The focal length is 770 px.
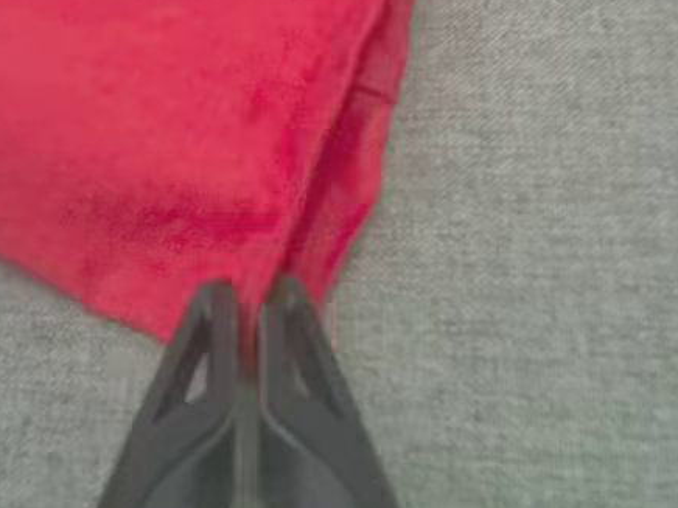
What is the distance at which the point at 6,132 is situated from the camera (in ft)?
0.373

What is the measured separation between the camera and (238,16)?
0.413ft

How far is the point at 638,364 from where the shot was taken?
0.096m

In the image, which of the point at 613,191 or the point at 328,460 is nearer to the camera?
the point at 328,460

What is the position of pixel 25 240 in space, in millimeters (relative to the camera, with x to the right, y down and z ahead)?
(-48, -2, 112)

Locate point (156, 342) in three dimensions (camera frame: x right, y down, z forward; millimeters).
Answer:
(-25, 12, 104)

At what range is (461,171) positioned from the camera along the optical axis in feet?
0.364

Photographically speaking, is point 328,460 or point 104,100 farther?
point 104,100

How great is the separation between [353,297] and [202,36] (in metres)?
0.053

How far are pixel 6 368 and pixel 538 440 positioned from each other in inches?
2.77

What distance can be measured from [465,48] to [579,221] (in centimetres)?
3.4

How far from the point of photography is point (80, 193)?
0.364ft

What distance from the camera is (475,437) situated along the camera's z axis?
9.3 cm

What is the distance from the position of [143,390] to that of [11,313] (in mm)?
25

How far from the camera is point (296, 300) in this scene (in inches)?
3.63

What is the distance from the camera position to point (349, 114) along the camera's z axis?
11.5 centimetres

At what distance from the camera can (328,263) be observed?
10.6 centimetres

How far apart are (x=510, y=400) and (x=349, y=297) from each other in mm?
24

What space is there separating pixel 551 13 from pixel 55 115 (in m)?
0.079

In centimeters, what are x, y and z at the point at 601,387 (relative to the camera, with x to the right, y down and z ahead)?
(3.0, 1.6, 9.5)
